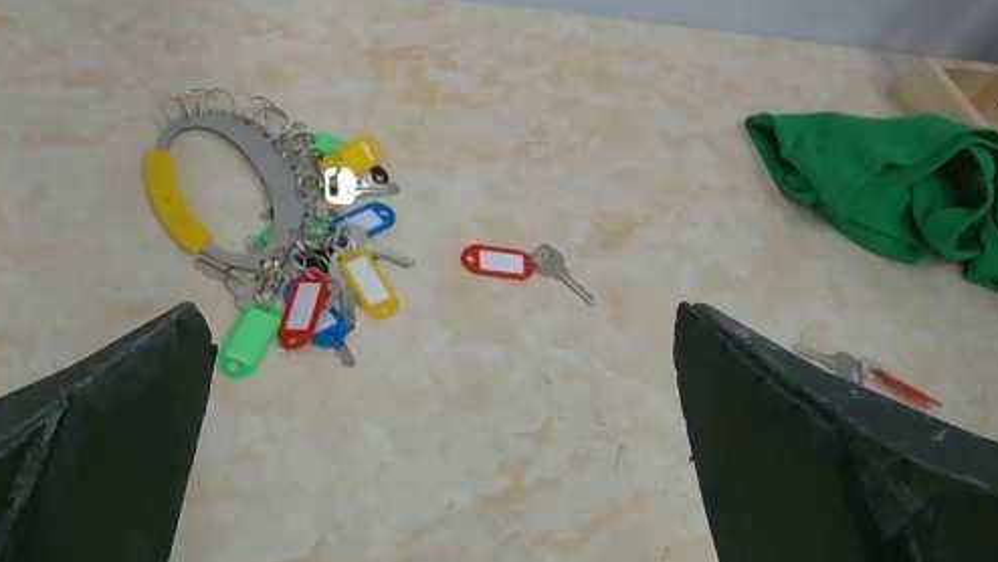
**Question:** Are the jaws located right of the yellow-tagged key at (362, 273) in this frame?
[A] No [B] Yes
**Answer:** B

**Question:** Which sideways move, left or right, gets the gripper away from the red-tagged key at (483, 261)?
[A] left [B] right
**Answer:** A

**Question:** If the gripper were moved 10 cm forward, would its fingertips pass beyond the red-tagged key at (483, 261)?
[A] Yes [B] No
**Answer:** B

